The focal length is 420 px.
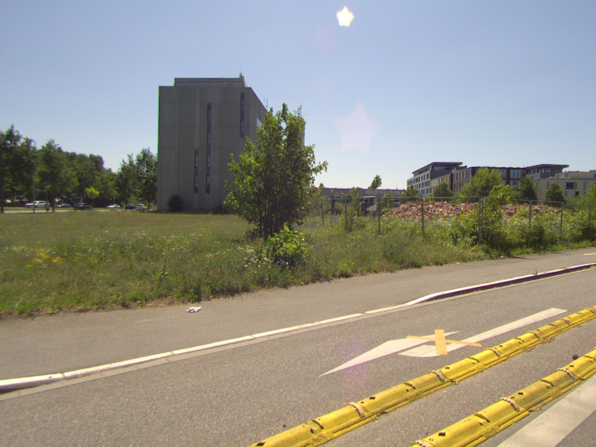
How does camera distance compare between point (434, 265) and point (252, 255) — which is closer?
point (252, 255)

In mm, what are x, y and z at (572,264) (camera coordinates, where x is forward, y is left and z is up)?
(11853, -7985, -1151)

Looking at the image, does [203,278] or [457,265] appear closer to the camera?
[203,278]

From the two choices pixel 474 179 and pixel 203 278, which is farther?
pixel 474 179

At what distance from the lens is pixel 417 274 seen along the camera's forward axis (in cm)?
955

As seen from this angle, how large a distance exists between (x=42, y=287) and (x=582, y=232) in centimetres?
2144

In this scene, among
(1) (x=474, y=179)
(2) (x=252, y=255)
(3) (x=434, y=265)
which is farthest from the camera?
(1) (x=474, y=179)

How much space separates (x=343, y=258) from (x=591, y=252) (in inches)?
457

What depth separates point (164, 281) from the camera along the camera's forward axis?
24.4 ft

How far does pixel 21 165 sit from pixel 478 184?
6542 centimetres

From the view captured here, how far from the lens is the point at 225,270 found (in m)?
8.20

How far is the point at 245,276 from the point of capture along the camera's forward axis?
764 cm

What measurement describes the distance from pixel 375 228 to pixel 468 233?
647cm

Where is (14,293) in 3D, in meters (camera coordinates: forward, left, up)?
(6.45, 4.11, -0.97)

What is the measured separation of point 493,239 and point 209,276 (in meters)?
10.7

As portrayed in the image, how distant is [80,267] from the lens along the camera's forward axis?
8.51 metres

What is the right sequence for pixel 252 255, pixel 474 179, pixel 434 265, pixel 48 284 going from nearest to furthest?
pixel 48 284 < pixel 252 255 < pixel 434 265 < pixel 474 179

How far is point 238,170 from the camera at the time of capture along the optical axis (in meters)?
17.1

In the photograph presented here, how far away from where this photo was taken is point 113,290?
6965 mm

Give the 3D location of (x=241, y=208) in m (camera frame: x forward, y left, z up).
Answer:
(16.29, 2.14, 0.54)

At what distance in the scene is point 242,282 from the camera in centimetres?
773

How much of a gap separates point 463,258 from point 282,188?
762cm

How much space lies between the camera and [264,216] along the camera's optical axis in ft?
55.3
